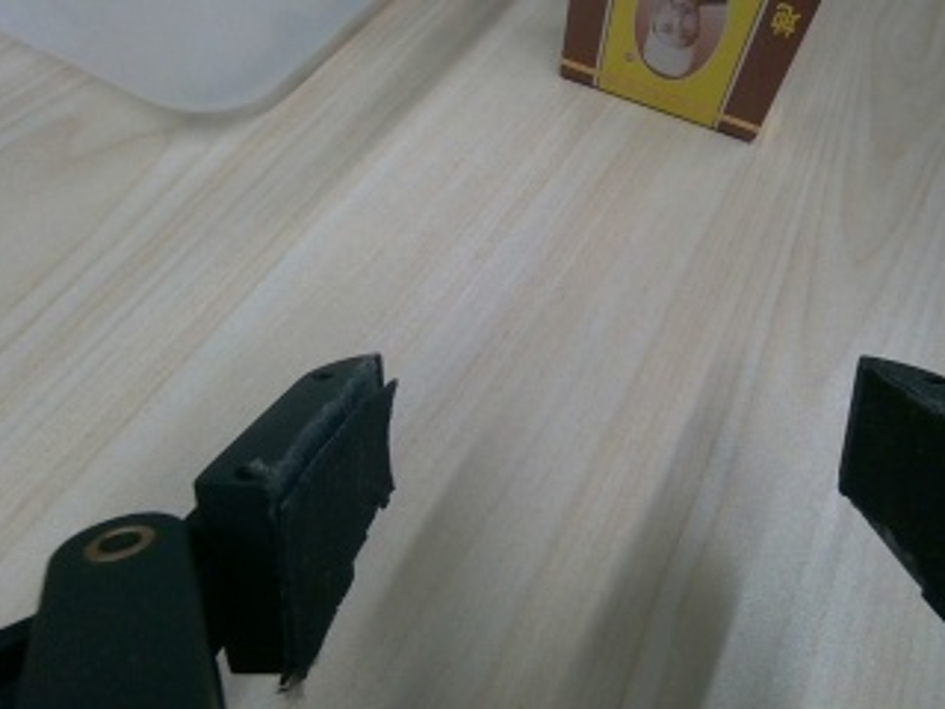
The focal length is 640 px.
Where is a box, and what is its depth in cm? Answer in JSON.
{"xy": [692, 57], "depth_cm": 16.8}
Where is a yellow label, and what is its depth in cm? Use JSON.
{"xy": [689, 96], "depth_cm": 17.6}
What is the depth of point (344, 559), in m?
0.078
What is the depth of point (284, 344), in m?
0.135
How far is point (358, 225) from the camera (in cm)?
15.2
